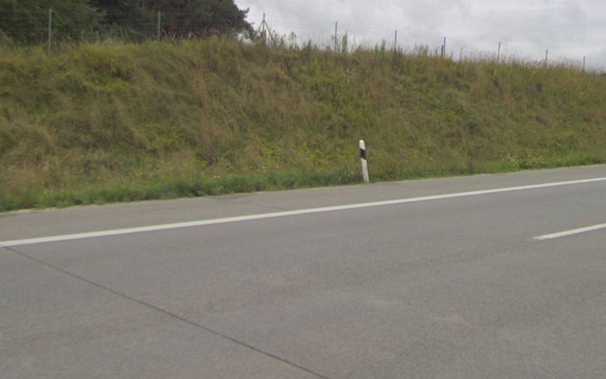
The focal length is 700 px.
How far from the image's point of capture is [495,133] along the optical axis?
96.2ft

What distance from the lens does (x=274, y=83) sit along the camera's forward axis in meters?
24.1

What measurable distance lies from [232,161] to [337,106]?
773 cm

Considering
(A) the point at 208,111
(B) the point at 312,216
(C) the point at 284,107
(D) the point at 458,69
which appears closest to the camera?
(B) the point at 312,216

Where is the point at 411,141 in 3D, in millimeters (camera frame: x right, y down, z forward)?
(3991, -1718, 25843)

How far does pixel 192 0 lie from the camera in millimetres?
44459

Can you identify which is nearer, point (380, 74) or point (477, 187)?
point (477, 187)

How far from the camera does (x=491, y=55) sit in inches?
1422

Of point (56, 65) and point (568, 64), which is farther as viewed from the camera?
point (568, 64)

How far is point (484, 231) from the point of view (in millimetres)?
9493

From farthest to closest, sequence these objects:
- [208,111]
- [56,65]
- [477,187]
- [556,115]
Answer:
[556,115] → [208,111] → [56,65] → [477,187]

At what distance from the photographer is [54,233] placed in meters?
9.15

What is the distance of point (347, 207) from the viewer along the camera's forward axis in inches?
478

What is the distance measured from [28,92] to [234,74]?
749 cm

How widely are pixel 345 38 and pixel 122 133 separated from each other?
13571 mm

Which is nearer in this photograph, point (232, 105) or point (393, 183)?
point (393, 183)

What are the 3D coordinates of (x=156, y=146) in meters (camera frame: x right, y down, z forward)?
(-4.02, -1.13, 18.92)

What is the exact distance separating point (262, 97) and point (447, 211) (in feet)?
41.3

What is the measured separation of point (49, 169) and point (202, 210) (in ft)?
18.1

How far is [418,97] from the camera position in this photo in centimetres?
2867

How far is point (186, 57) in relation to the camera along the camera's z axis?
22.6 m

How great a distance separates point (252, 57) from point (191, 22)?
20.1m

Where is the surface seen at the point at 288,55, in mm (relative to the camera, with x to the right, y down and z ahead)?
(-543, -4805, 25734)
